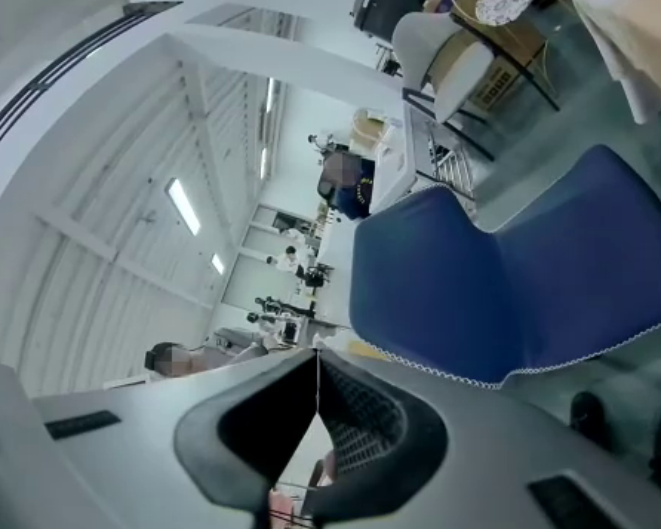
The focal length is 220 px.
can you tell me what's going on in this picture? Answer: a tilted wide-angle view of a big white workshop-like room, with a gripper at the bottom, chairs on the right and several people at work tables in the background.
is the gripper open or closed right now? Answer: it looks open
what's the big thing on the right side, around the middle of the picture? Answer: a blue chair
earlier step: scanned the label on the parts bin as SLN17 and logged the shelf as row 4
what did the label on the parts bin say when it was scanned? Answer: the parts bin label was scanned as SLN17.
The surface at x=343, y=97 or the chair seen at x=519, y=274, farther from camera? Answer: the surface at x=343, y=97
